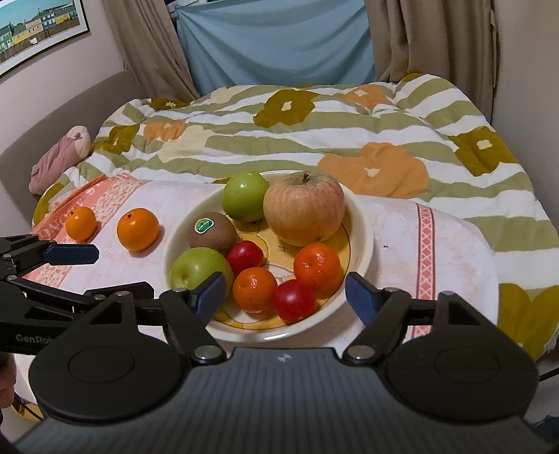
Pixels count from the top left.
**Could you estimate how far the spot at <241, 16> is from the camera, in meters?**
1.157 meters

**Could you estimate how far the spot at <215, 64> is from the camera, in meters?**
1.416 meters

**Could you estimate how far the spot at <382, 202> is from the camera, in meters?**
0.284 meters

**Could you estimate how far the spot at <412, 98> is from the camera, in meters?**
0.845 meters

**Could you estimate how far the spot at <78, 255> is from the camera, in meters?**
0.174 meters

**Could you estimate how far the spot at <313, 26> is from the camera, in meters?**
1.118 meters

